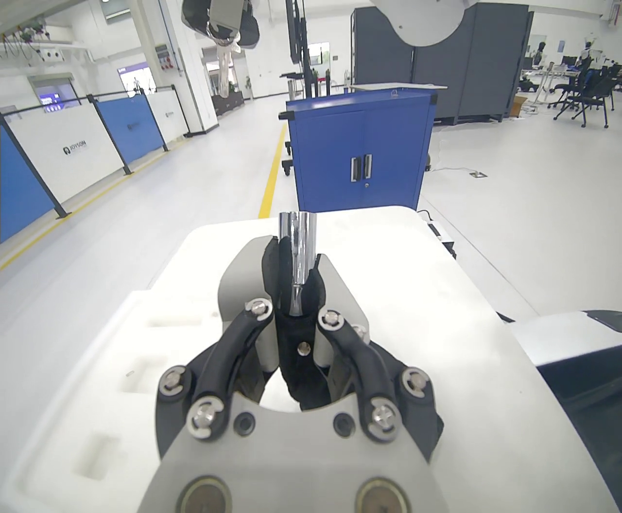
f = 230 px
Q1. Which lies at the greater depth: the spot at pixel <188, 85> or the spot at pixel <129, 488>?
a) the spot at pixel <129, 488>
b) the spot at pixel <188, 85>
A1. b

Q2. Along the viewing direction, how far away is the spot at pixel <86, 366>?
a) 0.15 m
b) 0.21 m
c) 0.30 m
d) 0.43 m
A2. c

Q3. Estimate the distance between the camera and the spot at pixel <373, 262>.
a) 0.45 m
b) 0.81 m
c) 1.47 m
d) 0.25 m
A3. a

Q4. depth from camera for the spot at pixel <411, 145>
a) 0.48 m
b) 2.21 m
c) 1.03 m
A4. c

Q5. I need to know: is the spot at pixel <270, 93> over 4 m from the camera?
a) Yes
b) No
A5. a

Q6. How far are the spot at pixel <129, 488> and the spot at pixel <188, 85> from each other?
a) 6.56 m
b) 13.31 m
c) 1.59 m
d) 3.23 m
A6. a

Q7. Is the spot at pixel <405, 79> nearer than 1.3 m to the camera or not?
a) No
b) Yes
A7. a

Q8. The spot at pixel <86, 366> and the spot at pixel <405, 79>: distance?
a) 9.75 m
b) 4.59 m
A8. b

